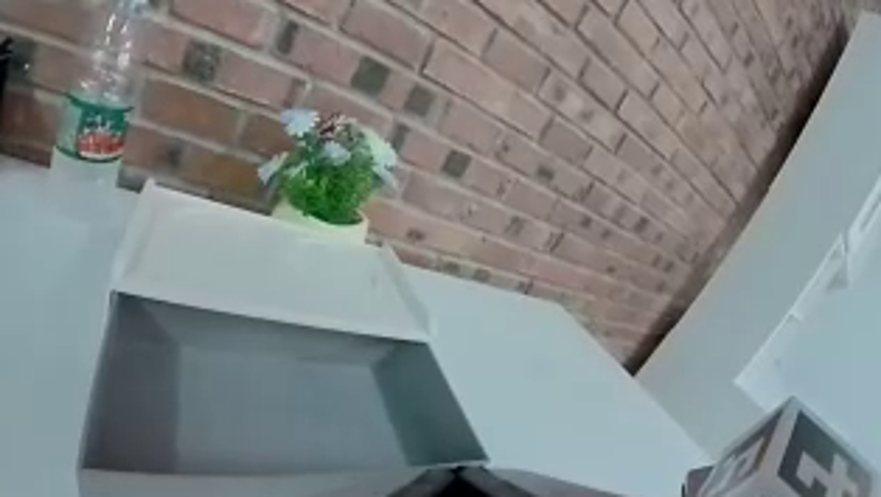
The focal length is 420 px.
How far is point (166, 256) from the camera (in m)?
0.258
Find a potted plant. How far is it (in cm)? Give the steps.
Location: (335, 161)
Edge pixels: (275, 156), (380, 187)
Span in pixels = √((380 - 275)² + (187 - 156)²) = 109 px
Physical span ≈ 11.4 cm
Depth = focal length × physical span / span in pixels = 420 × 11.4 / 109 = 43.9 cm
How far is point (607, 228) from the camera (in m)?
0.889
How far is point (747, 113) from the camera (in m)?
0.923
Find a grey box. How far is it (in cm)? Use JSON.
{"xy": [217, 416], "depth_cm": 25.0}
